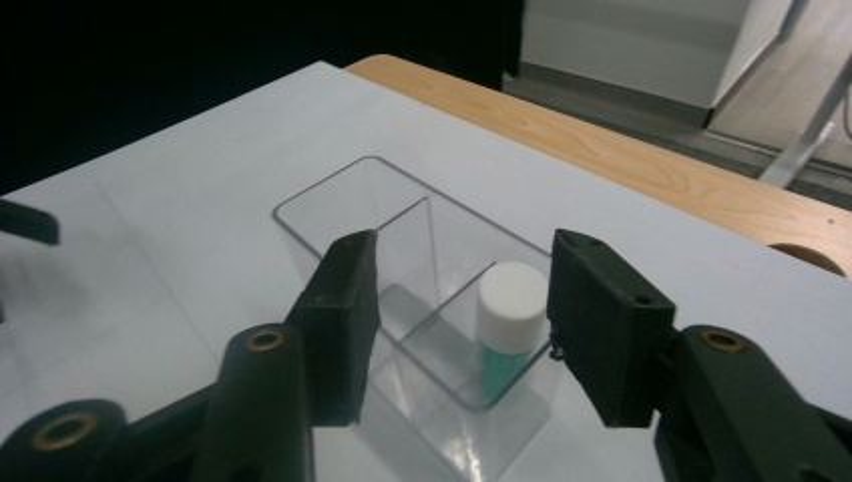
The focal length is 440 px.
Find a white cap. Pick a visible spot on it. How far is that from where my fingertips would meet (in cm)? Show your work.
Where the fingertips would meet: pixel (459, 266), depth ≈ 11.2 cm
White cap: pixel (513, 284), depth ≈ 16.0 cm
Ahead = object depth - fingertip depth = 16.0 - 11.2 = 4.8 cm
Right of the fingertips ≈ 2.3 cm
Down from the fingertips ≈ 0.9 cm
Distance = √(ahead² + right² + down²) = √(4.8² + 2.3² + 0.9²) = 5.4 cm
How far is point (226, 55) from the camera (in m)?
0.84
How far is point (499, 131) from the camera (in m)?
0.45
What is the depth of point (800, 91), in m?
1.58
